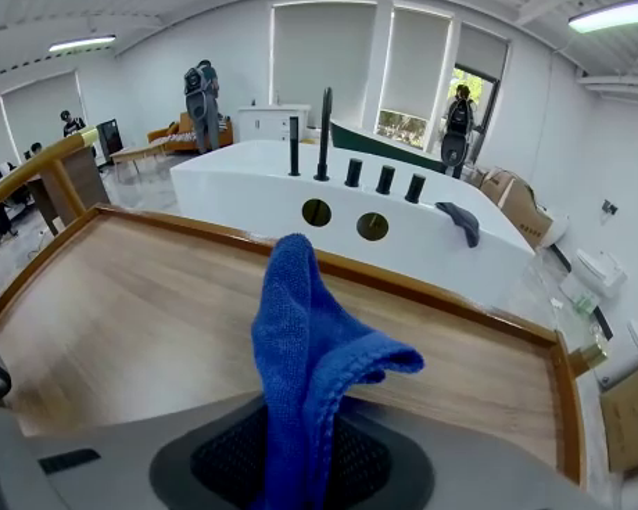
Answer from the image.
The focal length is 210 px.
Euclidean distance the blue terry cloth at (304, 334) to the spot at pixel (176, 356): 9.4 cm.
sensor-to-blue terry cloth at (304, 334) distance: 9.5 cm.
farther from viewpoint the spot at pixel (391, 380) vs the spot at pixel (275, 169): The spot at pixel (275, 169).
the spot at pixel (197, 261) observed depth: 18.0 cm.
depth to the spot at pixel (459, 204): 76.9 cm.
